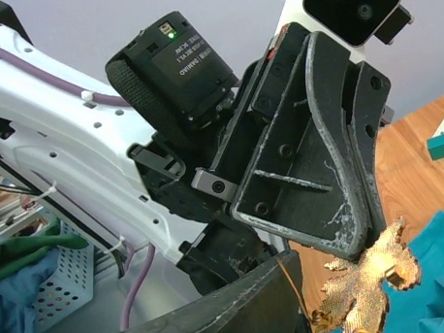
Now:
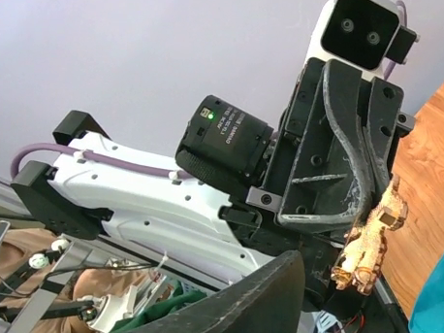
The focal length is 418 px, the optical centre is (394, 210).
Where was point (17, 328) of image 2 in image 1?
out of view
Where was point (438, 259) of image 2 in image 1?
hidden
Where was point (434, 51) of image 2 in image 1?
[413, 79]
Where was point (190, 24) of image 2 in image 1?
out of view
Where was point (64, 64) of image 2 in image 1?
out of view
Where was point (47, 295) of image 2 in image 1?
out of view
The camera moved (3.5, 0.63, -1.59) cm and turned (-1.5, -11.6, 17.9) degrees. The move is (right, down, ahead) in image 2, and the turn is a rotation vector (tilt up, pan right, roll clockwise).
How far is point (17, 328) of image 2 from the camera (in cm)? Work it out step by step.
Same point in image 1: out of view, so can't triangulate
Depth ≈ 70.7 cm
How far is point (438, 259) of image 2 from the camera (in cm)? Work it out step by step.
Same point in image 1: hidden, so can't triangulate
Depth ≈ 54.6 cm
